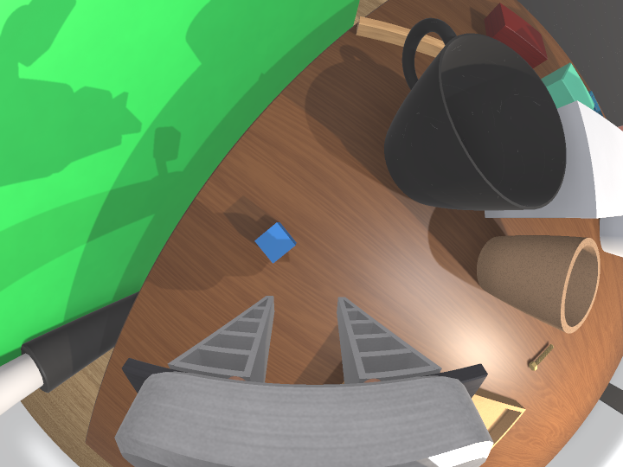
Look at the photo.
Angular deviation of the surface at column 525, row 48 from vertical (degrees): 0 degrees
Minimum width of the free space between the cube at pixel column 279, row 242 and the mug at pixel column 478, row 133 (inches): 3 in
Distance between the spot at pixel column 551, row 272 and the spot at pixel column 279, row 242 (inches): 7 in
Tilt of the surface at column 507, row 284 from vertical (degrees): 3 degrees
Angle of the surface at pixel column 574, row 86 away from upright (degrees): 90 degrees
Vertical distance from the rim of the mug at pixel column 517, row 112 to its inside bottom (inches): 4 in
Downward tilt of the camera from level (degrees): 87 degrees
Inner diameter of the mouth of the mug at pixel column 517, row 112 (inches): 4 in
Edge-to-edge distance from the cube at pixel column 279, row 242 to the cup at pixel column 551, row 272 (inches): 6 in
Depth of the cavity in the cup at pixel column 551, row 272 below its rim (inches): 4 in
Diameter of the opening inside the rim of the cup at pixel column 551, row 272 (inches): 2 in
